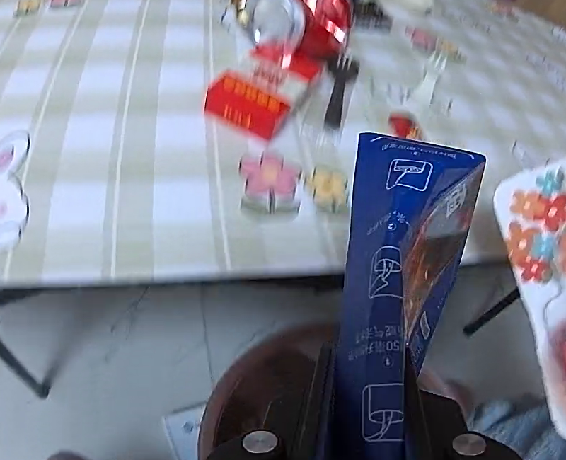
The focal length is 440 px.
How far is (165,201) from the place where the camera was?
0.260m

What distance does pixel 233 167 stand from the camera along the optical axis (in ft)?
0.945

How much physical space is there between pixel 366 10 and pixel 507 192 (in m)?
0.307

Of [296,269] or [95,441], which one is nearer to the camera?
[296,269]

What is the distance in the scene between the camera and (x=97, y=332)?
0.685m

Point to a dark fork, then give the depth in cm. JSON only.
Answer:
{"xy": [339, 88], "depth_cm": 36.3}

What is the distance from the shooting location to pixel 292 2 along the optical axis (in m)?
0.322

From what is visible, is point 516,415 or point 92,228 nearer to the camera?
point 92,228

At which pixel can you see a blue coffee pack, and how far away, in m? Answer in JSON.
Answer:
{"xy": [401, 314], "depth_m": 0.094}

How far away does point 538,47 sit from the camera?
24.10 inches

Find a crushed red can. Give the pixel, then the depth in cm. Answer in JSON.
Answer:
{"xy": [305, 13], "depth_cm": 33.2}

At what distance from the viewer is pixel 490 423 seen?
0.464 metres

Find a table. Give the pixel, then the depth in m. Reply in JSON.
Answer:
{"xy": [47, 173], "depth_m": 0.252}

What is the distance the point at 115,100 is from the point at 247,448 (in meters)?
0.287

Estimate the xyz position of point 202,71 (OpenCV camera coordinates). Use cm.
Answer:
(-6.9, -12.9, 33.9)

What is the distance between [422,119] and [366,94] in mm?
57

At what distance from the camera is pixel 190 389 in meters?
0.669

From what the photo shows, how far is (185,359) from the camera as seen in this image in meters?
0.696

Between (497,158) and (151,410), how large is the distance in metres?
0.607

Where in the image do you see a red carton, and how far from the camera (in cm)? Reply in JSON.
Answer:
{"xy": [255, 95], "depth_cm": 29.7}

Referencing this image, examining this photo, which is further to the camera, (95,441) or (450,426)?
(95,441)

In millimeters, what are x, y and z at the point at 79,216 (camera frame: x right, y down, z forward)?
(-122, -9, 241)
